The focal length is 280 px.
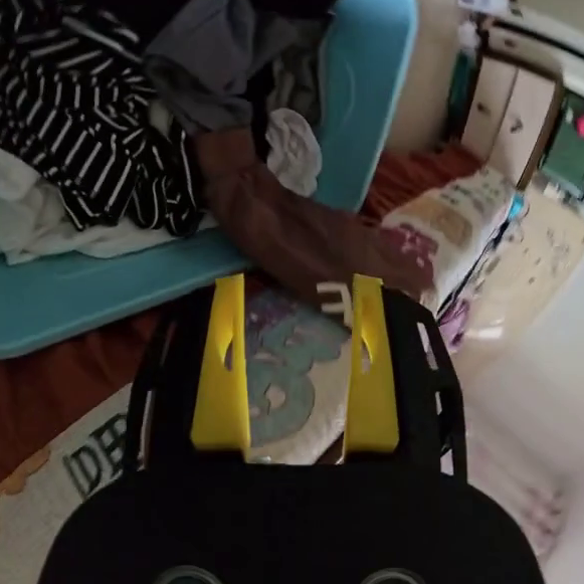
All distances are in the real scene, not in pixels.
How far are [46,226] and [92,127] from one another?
13.0 cm

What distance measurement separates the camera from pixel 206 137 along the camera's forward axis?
12.98 inches

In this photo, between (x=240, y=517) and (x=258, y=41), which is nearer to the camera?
(x=240, y=517)

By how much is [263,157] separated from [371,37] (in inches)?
10.53

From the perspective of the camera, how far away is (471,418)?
2.254m

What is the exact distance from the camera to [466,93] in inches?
41.06

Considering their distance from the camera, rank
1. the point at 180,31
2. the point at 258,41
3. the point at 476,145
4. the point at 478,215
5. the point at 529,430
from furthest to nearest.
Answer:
the point at 529,430, the point at 476,145, the point at 478,215, the point at 258,41, the point at 180,31

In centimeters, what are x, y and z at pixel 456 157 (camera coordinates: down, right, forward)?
(-65.4, 81.5, 114.8)

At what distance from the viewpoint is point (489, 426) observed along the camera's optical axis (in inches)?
85.96

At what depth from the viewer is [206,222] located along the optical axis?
395 mm

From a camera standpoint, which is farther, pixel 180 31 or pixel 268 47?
pixel 268 47

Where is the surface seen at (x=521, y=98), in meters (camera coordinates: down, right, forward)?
(-0.887, 1.076, 0.845)

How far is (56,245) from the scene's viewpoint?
26.9cm

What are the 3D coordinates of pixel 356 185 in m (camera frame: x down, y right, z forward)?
(-0.191, 0.116, 0.478)

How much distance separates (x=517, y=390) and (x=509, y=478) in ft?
2.812

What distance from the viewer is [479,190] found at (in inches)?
34.70

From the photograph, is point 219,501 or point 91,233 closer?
point 219,501

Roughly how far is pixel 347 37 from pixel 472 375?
2.887 meters

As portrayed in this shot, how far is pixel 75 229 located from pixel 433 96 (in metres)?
1.415

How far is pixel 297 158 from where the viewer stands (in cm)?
46.9

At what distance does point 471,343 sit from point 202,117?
263.8 cm

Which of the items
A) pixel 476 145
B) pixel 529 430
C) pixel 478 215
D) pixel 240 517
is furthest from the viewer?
pixel 529 430

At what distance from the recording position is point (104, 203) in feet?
0.855
